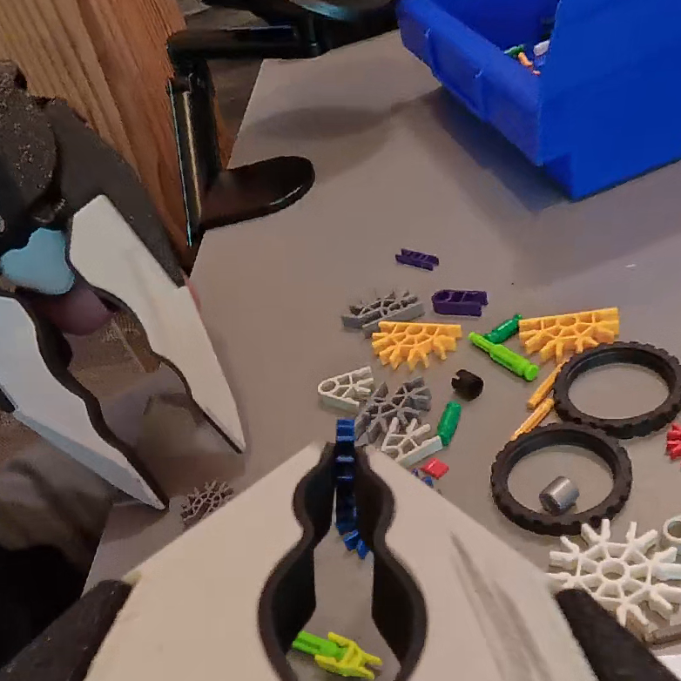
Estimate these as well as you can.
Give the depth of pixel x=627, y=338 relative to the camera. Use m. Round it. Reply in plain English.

About 0.28 metres from the camera.

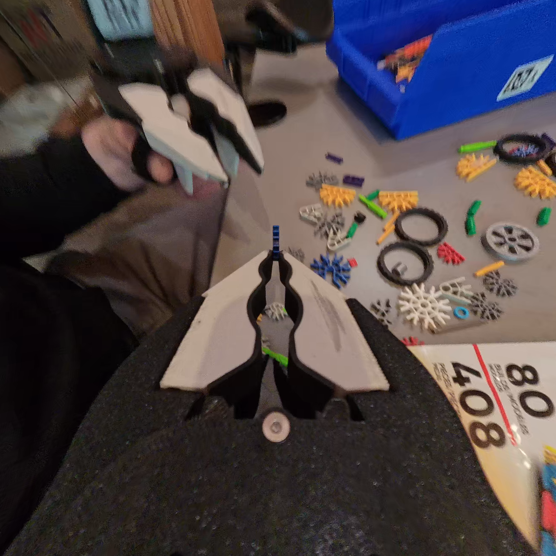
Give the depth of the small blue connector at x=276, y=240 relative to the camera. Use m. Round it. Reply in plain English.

About 0.14 metres from the camera.

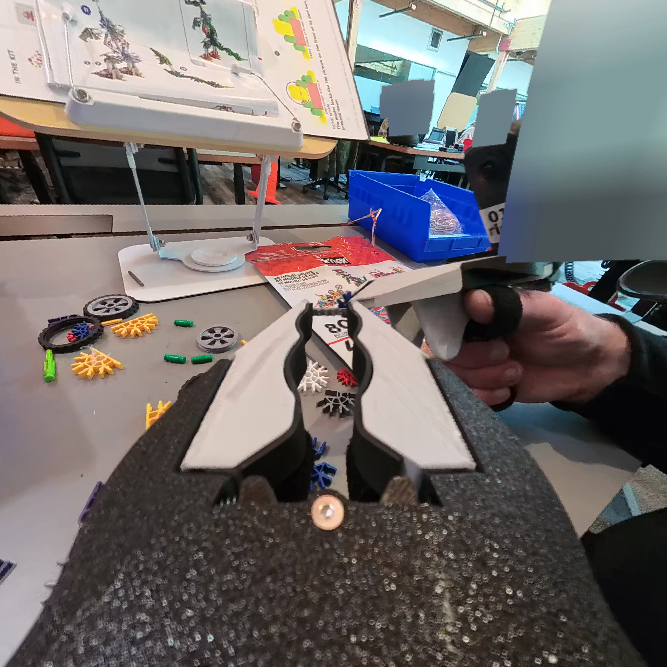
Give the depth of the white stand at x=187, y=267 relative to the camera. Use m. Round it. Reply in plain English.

About 0.38 metres from the camera.

